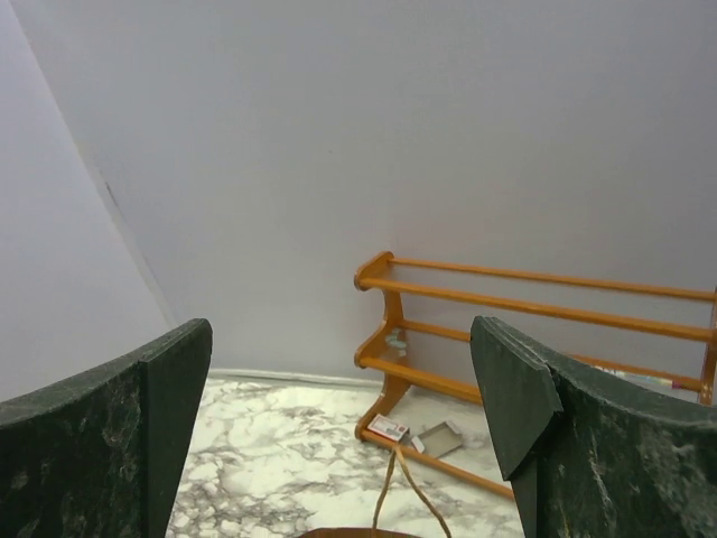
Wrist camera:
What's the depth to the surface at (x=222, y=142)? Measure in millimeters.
around 820 mm
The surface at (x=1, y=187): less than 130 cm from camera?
yep
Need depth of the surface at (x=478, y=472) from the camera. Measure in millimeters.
around 697 mm
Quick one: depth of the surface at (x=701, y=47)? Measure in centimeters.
around 53.5 cm
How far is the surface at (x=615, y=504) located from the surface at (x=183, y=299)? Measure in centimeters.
around 109.3 cm
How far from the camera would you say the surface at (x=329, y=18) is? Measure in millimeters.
around 657 mm
